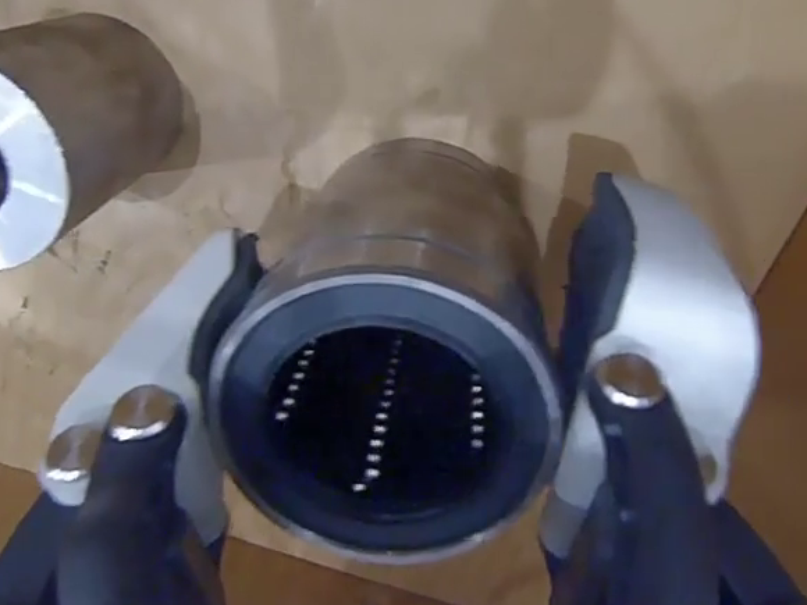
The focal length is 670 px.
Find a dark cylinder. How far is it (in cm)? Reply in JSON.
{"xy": [381, 397], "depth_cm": 10.2}
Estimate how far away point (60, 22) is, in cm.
12.8
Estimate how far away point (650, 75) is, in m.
0.138
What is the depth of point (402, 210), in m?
0.106
